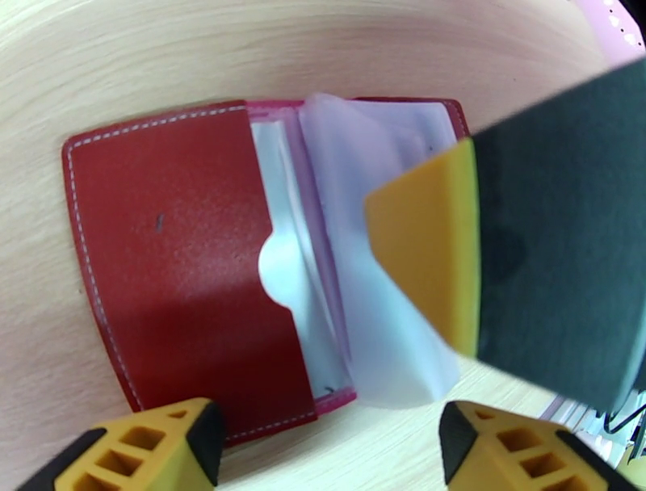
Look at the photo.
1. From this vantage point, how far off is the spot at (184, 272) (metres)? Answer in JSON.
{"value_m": 0.088}
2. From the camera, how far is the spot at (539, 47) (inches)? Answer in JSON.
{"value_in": 7.6}
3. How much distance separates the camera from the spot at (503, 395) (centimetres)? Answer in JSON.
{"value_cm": 15.4}
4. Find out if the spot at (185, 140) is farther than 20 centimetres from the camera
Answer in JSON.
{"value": false}
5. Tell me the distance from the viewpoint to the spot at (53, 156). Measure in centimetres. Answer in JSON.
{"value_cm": 7.4}
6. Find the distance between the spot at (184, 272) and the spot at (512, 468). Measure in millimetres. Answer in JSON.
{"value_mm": 96}
